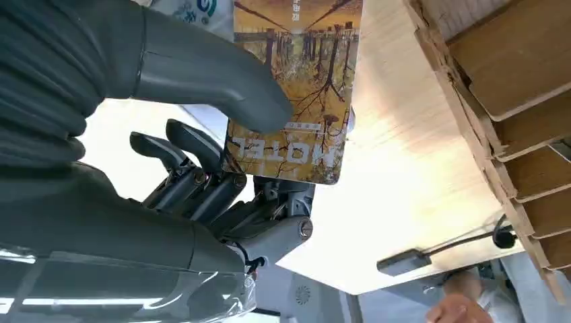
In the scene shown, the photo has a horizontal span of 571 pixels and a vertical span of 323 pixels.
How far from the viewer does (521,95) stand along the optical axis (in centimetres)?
11.0

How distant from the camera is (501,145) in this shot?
0.403ft

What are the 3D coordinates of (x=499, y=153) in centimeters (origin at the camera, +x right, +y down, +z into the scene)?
(9.2, -0.4, 12.4)

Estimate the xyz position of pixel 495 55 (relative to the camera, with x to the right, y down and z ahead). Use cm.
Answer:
(9.1, -4.7, 12.6)

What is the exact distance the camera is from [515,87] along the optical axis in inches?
4.43

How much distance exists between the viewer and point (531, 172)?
0.133 metres

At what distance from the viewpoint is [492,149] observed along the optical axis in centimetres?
12.7

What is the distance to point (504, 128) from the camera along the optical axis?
0.126m

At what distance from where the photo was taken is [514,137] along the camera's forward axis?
122mm

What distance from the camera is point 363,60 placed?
188 mm

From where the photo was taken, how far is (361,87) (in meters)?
0.204
